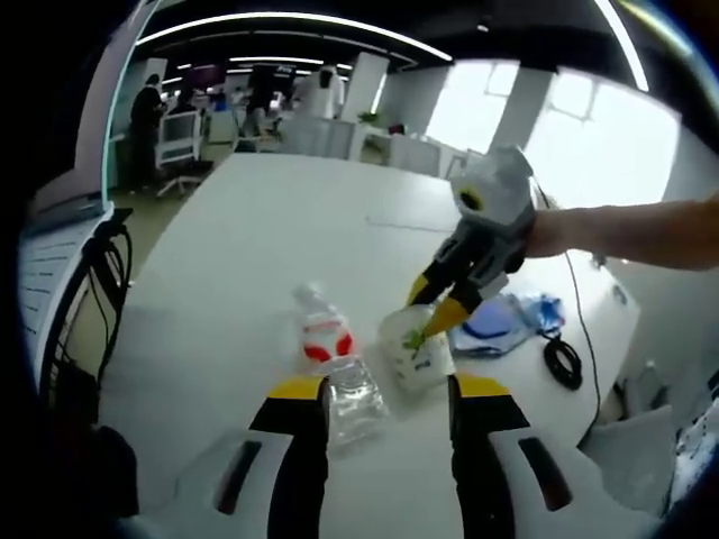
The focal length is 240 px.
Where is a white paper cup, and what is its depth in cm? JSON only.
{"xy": [422, 367], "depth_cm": 22.2}
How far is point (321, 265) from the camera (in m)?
0.368
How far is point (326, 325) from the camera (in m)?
0.214
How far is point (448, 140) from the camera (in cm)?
343.8
